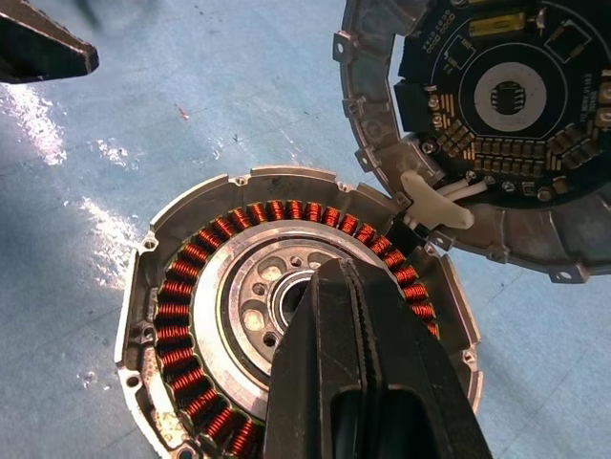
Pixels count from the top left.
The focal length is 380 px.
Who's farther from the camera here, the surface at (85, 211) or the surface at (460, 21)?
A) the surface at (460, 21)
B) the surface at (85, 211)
B) the surface at (85, 211)
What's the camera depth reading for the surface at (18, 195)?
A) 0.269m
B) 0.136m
B) 0.136m
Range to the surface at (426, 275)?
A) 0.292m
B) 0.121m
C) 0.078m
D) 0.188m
B) 0.121m
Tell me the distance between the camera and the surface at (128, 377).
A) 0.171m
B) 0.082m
B) 0.082m
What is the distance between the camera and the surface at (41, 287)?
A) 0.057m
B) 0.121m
B) 0.121m
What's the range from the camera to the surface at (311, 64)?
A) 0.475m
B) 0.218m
B) 0.218m
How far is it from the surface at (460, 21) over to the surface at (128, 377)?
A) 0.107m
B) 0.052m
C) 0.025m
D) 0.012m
A) 0.107m
